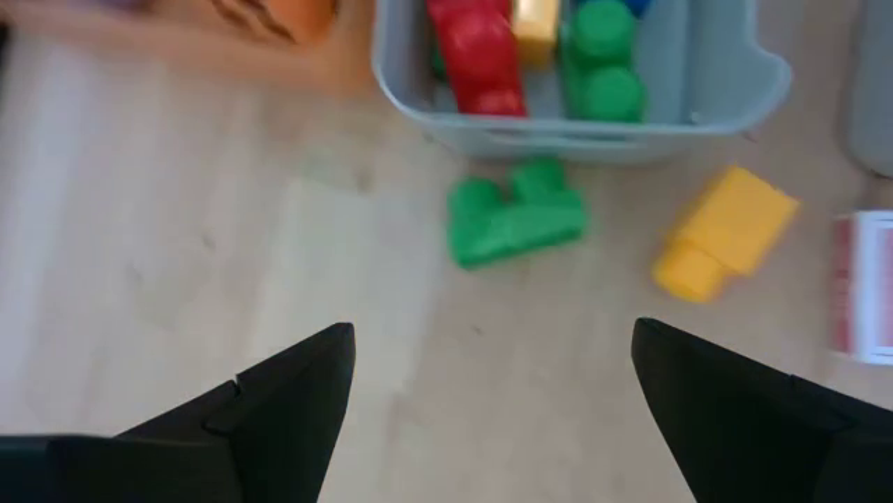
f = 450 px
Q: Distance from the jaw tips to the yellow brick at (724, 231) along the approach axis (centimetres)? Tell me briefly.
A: To be level with the yellow brick at (724, 231), the gripper must still advance 8.6 centimetres.
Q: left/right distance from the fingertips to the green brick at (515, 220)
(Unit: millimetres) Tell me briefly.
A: Measured left/right from the fingertips, the green brick at (515, 220) sits 19 millimetres right.
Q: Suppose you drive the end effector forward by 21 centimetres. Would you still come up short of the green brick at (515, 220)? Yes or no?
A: no
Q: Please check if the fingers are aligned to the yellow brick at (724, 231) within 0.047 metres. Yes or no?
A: no
